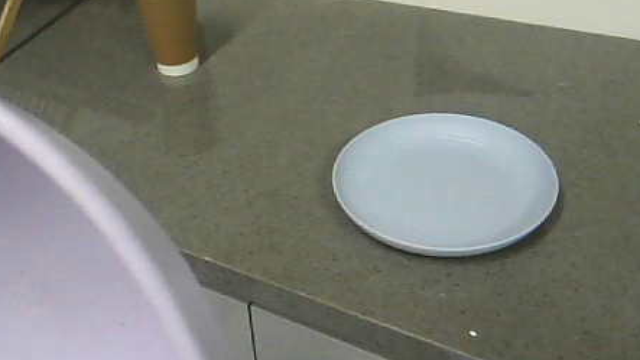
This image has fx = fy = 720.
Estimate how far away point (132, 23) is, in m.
1.13
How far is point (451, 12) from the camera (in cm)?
105.2
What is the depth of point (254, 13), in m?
1.12
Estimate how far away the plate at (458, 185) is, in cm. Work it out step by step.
True span ≈ 21.8 cm
Endpoints: (334, 185), (558, 185)
Span in pixels = 558 - 334 = 224 px
Distance from the camera = focal length * true span / span in pixels = 720 * 21.8 / 224 = 70.1 cm
